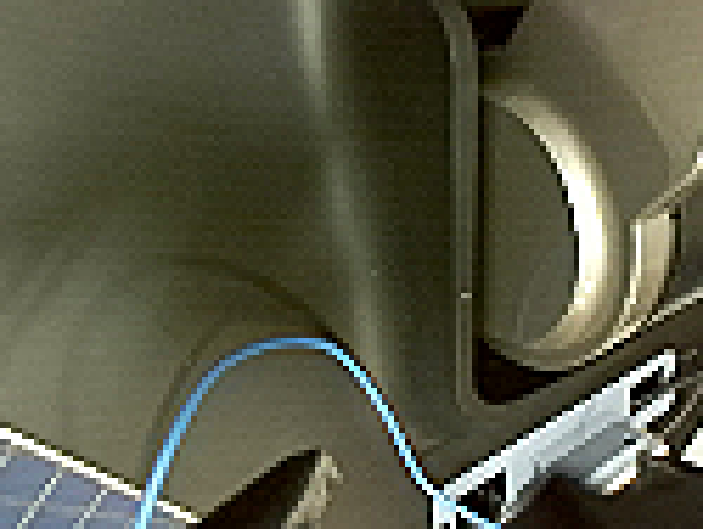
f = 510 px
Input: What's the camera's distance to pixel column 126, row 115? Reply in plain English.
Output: From where the picture was taken, pixel column 126, row 115 is about 16 cm away.
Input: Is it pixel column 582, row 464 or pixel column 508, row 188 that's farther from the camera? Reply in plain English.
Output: Between pixel column 582, row 464 and pixel column 508, row 188, the greater distance from the camera belongs to pixel column 582, row 464.
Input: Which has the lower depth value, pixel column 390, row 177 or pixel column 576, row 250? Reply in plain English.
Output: Between pixel column 390, row 177 and pixel column 576, row 250, the one that comes first in depth is pixel column 576, row 250.
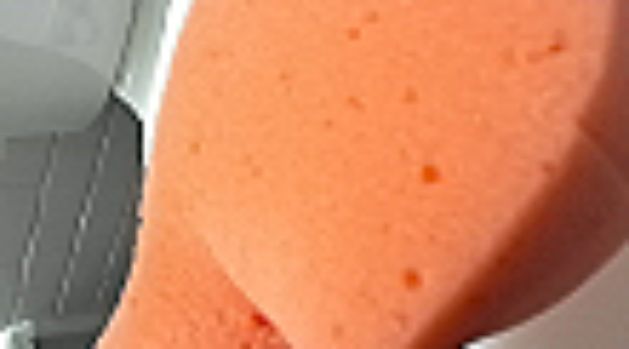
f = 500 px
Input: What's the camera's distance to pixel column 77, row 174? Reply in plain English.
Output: From where the picture was taken, pixel column 77, row 174 is about 80 cm away.
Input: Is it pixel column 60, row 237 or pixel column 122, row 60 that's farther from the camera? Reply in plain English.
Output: Between pixel column 60, row 237 and pixel column 122, row 60, the greater distance from the camera belongs to pixel column 60, row 237.
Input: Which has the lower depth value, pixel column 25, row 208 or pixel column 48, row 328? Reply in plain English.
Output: Between pixel column 25, row 208 and pixel column 48, row 328, the one that comes first in depth is pixel column 25, row 208.
